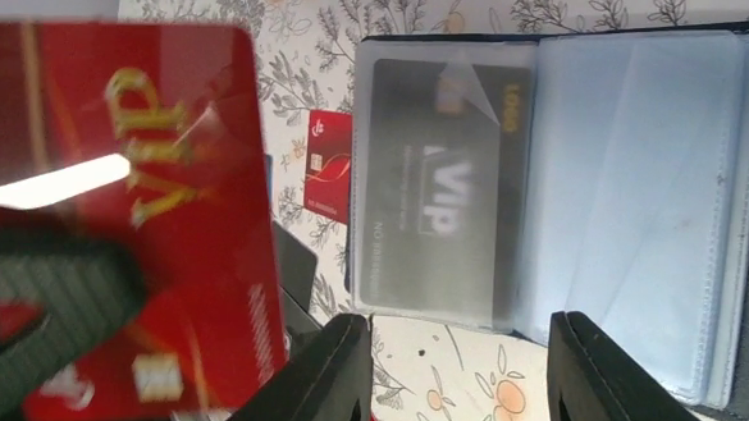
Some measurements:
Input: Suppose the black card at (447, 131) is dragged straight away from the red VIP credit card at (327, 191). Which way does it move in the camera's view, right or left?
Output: right
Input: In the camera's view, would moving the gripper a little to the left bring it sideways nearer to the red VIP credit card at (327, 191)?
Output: yes
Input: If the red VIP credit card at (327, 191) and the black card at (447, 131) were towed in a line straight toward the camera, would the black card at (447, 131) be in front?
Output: yes
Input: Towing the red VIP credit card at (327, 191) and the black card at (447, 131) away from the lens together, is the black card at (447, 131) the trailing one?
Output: yes
